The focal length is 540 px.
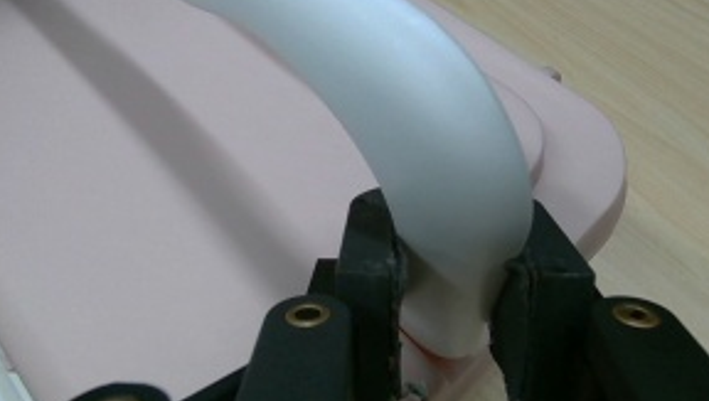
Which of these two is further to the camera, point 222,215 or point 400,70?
point 222,215

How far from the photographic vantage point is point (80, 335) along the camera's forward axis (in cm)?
10.7

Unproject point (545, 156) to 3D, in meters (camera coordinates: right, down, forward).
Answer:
(0.045, -0.011, 0.124)

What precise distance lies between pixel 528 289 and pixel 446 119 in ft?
0.085

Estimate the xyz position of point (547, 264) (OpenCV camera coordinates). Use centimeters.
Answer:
(2.7, 0.9, 7.3)

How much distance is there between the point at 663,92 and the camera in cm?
30.9

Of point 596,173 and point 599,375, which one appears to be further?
point 596,173

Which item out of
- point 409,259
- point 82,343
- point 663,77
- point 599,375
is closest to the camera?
point 599,375

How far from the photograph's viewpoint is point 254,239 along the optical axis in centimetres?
11.5

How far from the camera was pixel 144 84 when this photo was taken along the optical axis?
15.7cm

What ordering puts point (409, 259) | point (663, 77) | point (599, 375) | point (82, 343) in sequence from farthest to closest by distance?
point (663, 77) → point (82, 343) → point (409, 259) → point (599, 375)

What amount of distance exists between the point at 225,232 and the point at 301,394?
6.5 centimetres

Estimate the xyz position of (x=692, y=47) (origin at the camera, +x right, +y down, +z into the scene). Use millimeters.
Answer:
(214, -97, 321)

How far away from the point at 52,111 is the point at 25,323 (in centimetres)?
6.9

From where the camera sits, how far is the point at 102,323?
0.355ft

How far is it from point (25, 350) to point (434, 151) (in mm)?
91

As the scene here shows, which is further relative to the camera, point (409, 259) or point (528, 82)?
point (528, 82)

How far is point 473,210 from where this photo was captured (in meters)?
0.073

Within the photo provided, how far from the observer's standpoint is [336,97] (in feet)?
0.244

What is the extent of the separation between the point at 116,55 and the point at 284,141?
0.230 ft

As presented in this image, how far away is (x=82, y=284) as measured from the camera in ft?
0.379

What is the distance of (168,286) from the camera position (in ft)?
0.364

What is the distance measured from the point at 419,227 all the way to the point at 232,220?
0.054 m
